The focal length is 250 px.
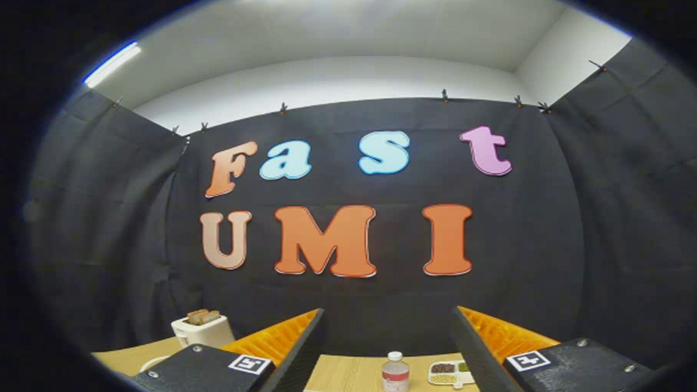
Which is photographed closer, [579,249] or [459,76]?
[579,249]

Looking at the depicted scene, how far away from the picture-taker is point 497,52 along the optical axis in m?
1.80

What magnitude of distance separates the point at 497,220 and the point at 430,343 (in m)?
0.51

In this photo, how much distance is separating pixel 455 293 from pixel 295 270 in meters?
0.51

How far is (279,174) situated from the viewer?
0.92 metres

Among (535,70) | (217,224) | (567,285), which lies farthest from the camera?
(535,70)

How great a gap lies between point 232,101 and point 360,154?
5.519ft

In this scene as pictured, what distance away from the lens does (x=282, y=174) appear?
91.6 cm

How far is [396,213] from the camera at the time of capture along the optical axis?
0.78 meters

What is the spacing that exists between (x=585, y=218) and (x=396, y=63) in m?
2.09

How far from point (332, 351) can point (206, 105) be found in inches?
93.26

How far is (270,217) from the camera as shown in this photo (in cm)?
85.1

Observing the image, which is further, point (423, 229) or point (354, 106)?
point (354, 106)

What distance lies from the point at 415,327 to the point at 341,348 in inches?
9.80

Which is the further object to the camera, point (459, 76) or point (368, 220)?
point (459, 76)

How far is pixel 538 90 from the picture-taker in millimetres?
1728

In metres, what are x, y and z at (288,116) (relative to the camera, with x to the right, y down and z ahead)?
(-0.269, -0.401, 1.035)

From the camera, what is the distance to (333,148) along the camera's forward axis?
91.9 centimetres

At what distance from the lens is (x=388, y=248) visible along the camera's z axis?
0.74 metres

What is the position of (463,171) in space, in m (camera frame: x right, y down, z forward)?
(0.399, -0.106, 0.813)

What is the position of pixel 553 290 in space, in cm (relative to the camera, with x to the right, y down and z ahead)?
(70.1, 35.5, 59.0)

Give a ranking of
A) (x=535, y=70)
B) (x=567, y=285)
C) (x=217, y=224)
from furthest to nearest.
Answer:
(x=535, y=70)
(x=217, y=224)
(x=567, y=285)

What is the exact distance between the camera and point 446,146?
856 mm
